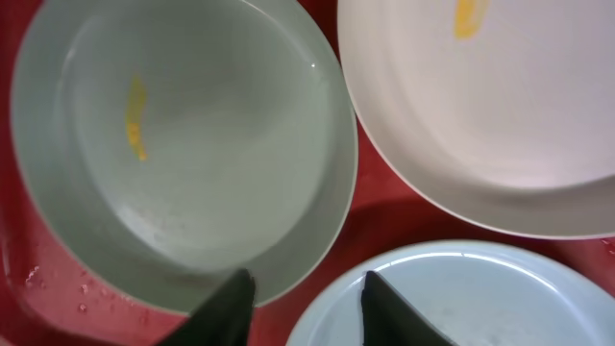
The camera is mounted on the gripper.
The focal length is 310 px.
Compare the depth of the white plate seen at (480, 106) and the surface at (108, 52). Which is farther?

the surface at (108, 52)

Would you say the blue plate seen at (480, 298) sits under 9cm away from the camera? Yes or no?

no

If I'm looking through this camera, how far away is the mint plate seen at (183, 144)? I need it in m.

about 0.18m

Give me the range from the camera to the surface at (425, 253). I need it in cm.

about 17cm

